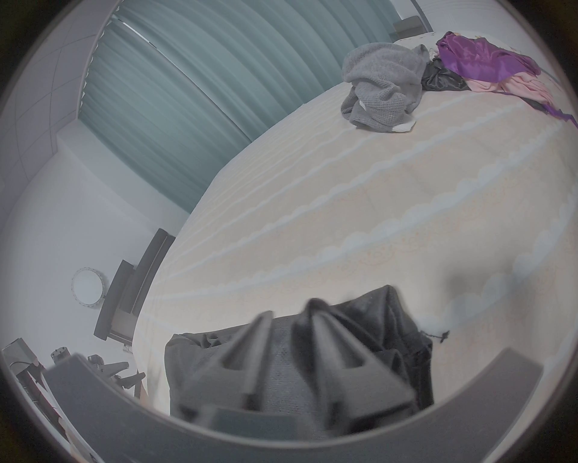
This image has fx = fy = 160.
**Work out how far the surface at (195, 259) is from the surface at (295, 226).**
31.1 cm

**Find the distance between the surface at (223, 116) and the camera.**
117.4 cm

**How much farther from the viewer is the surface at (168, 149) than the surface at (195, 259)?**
105.2 cm

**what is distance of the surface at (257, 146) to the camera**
75.5 cm

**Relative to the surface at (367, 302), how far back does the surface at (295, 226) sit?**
11.1 cm

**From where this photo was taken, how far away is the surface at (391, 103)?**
14.0 cm

